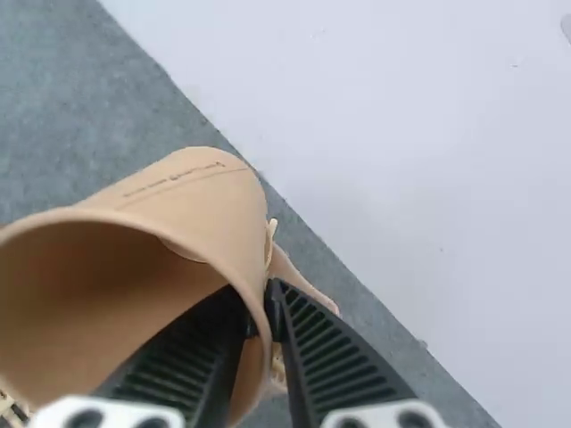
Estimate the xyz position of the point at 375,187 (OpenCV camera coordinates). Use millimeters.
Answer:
(101, -24, 435)

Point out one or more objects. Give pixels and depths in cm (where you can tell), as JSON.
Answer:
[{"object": "white wall", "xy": [401, 134], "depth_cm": 39.1}, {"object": "brown paper cup", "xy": [134, 267]}]

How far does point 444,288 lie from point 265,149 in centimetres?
25.9

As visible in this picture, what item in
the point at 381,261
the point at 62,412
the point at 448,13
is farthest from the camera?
the point at 381,261

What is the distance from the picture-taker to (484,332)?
462mm

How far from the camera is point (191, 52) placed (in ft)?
1.51

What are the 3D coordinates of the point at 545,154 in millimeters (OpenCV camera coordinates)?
(222, -46, 341)

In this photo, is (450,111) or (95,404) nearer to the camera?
(95,404)

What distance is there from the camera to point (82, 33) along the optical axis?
1.472ft

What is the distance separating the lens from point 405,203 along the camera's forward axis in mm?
427

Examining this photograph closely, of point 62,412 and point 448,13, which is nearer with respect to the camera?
point 62,412

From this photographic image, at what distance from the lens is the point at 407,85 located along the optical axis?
14.39 inches

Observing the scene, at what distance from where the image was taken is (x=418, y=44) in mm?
347

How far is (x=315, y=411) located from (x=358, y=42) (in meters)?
0.35

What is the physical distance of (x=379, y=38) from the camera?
0.36 m

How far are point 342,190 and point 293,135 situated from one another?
8.1 cm

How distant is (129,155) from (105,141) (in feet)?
0.09

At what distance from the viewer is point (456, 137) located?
0.37 meters
